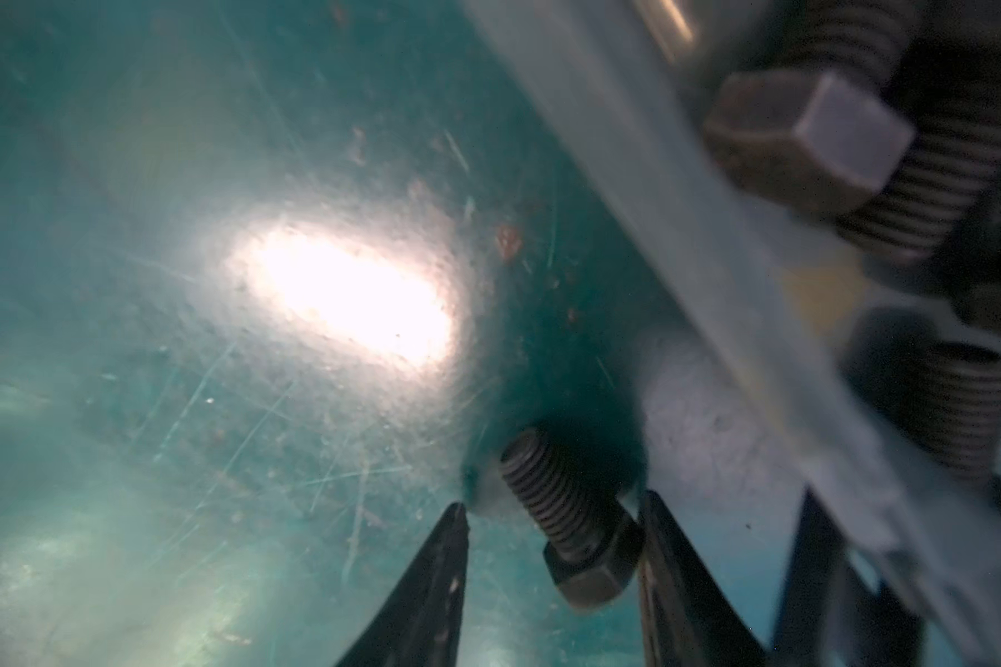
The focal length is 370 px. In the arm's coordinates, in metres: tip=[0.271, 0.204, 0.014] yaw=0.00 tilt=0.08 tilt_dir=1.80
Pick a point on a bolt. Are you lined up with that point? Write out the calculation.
Bolt: pixel (595, 536)
Going straight down, the gripper lands at: (534, 534)
Error right in the picture ≈ 0.014 m
Error up in the picture ≈ 0.009 m
Picture right, in the arm's axes = (cos(yaw), sin(yaw)) = (cos(0.00), sin(0.00)) = (1.000, 0.000)
Picture up, in the arm's axes = (-sin(yaw), cos(yaw)) = (0.000, 1.000)
Move = error right × picture right + error up × picture up = 0.014 × (1.000, 0.000) + 0.009 × (0.000, 1.000) = (0.014, 0.009) m
New position = tip + move = (0.271, 0.204) + (0.014, 0.009) = (0.285, 0.213) m
Distance to move = √(0.014² + 0.009²) = 0.017 m
Lined up (within 0.02 m)? 0.017 < 0.02, so yes
